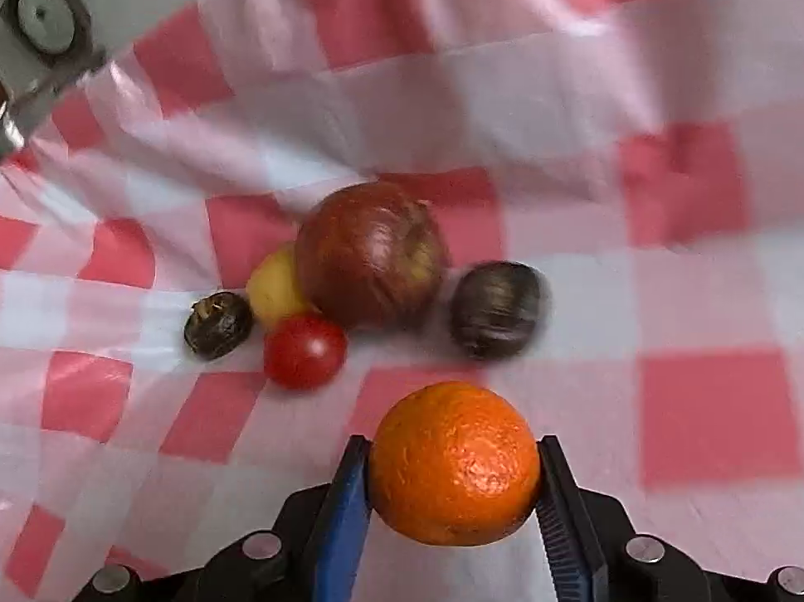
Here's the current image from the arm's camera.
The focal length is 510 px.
| object width the dark round fruit at column 498, row 304 | 1.4 inches |
| farther from viewpoint the yellow fruit at column 272, row 286 vs the dark round fruit at column 498, row 304 | the yellow fruit |
| range to the red cherry tomato at column 304, row 349 | 8.1 inches |
| straight-line distance the dark round fruit at column 498, row 304 to the red cherry tomato at column 304, row 349 | 3.2 inches |
